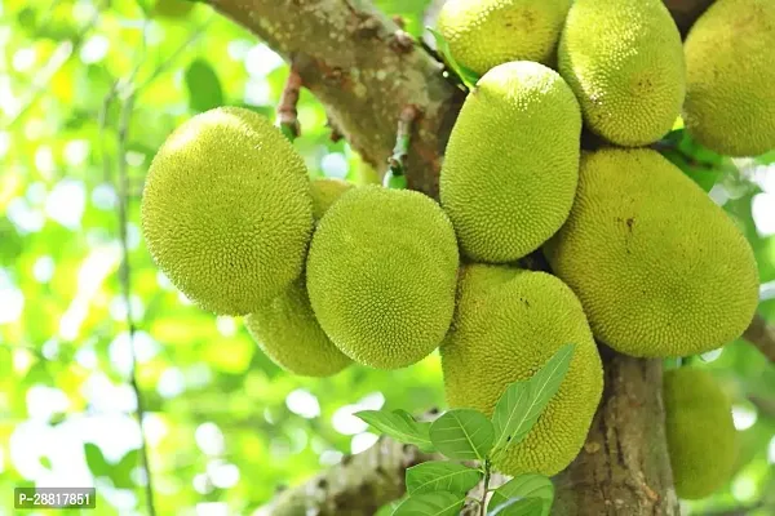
(1) Which of the green leaf at pixel (528, 400) and the spot at (358, 76) is the camera farther from?
Solution: The spot at (358, 76)
(2) How far does the camera sit from the jackfruit stem at pixel (289, 106) (meters)?
Solution: Approximately 2.13 m
(3) Tell which is farther away: the spot at (230, 119) or the spot at (482, 441).
Solution: The spot at (230, 119)
(4) How far back from the lens is the spot at (229, 200) (meters)?
Solution: Approximately 1.85 m
(5) Give the depth of the jackfruit at pixel (516, 352) relative to the camera. Answer in meters.
Solution: Approximately 1.85 m
